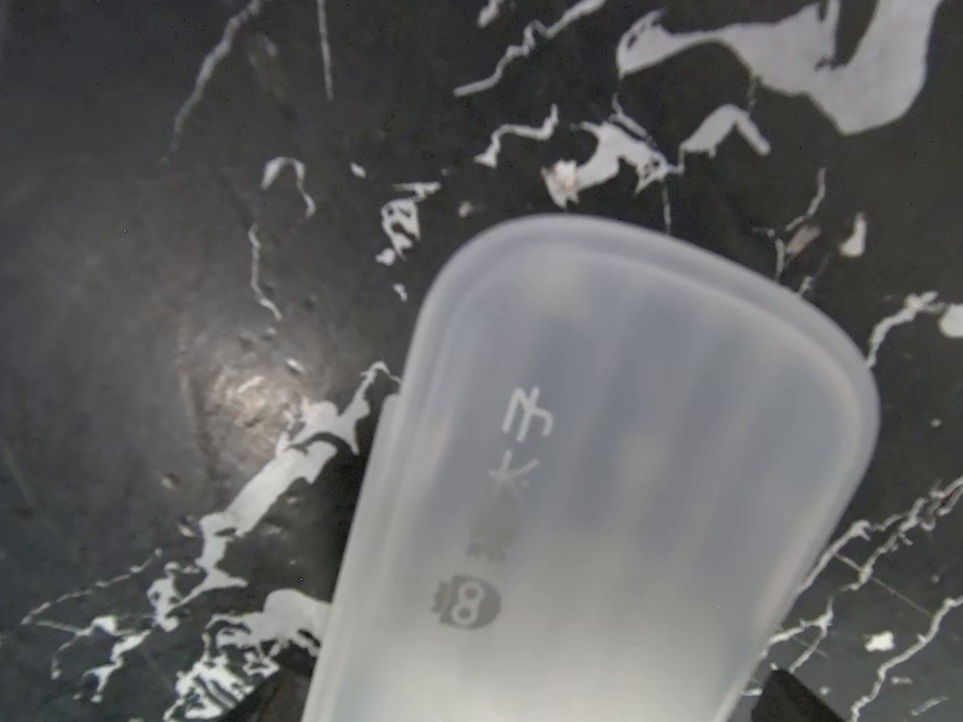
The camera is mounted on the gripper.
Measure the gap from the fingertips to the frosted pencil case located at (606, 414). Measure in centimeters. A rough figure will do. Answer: roughly 5 centimeters
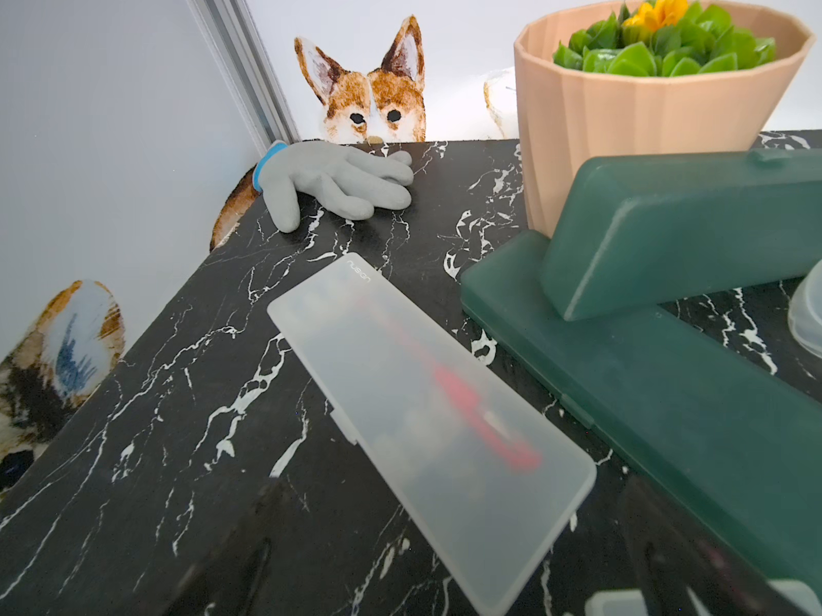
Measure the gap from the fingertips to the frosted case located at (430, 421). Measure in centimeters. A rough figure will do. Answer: roughly 7 centimeters
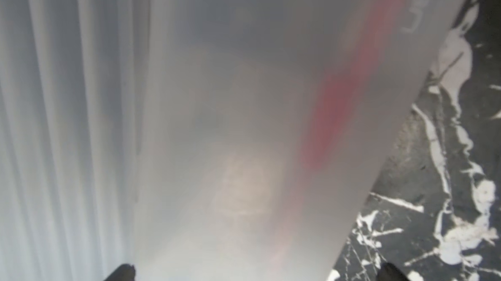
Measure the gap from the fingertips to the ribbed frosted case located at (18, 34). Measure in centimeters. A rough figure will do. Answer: roughly 11 centimeters
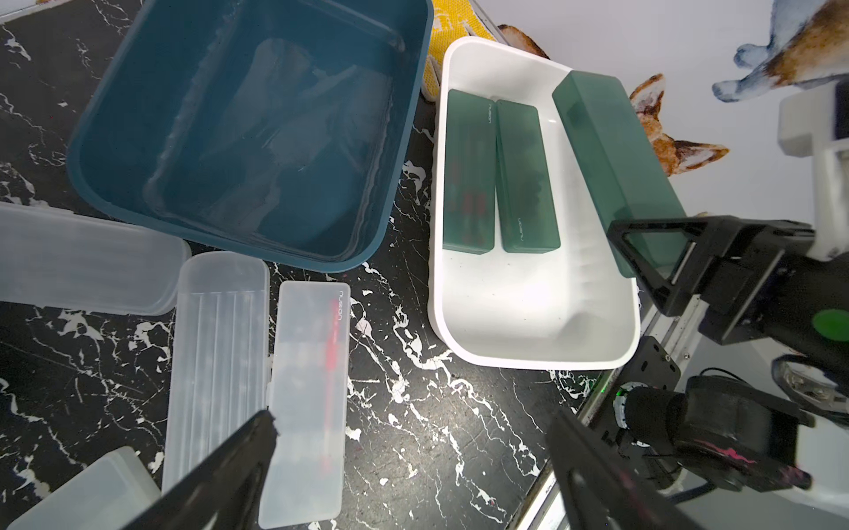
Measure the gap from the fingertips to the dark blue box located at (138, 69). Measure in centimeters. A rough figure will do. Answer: roughly 35 centimeters
